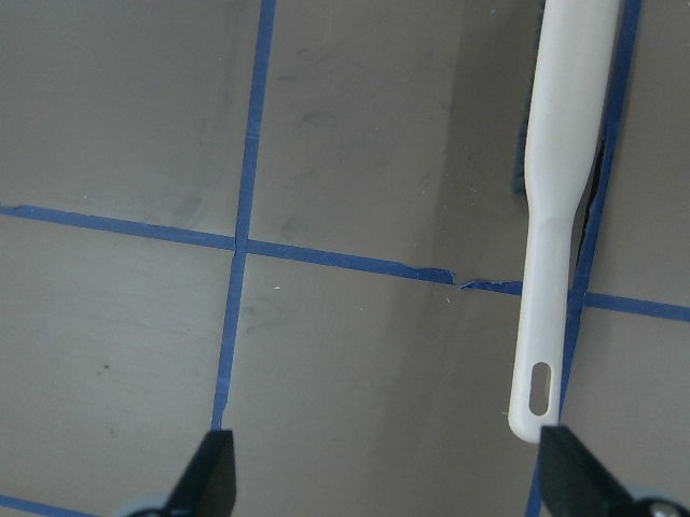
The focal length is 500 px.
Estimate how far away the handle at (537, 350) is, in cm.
27.1
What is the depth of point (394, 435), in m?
0.364
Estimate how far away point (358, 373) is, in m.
0.362
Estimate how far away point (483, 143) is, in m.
0.336
